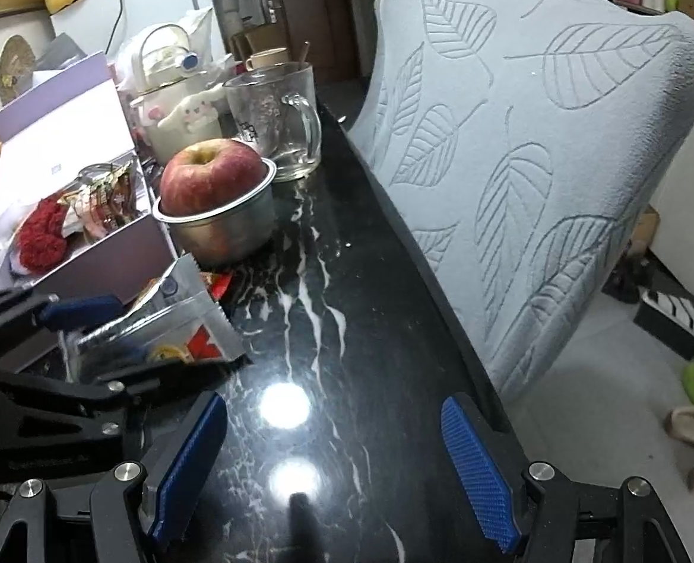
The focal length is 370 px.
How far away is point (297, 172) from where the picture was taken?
1.134ft

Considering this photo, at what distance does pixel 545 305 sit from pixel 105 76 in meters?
0.667

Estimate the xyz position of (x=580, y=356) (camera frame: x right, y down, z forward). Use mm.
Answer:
(721, 223, 944)

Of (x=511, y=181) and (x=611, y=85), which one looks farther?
(x=511, y=181)

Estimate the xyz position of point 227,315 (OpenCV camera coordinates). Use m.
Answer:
(-0.078, 0.022, 0.229)

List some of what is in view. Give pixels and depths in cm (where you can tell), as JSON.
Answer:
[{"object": "bowl", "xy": [224, 231], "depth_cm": 23.3}, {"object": "white cartoon kettle", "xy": [176, 113], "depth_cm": 35.5}, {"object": "packet", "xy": [188, 326], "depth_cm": 18.1}, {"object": "glass mug", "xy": [277, 118]}]

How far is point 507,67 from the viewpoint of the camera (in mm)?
281

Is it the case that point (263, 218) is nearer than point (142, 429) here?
No

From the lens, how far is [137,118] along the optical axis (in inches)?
14.97

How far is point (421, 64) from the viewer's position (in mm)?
389

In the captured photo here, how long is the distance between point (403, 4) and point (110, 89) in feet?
1.456

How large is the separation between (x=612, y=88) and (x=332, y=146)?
1.005 ft

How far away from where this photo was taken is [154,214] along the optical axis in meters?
0.233

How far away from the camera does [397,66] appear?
0.427 metres

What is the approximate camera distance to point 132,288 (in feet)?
0.816

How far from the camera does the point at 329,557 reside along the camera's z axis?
0.120 meters

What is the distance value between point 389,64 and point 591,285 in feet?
1.281

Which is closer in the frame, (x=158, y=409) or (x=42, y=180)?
(x=158, y=409)
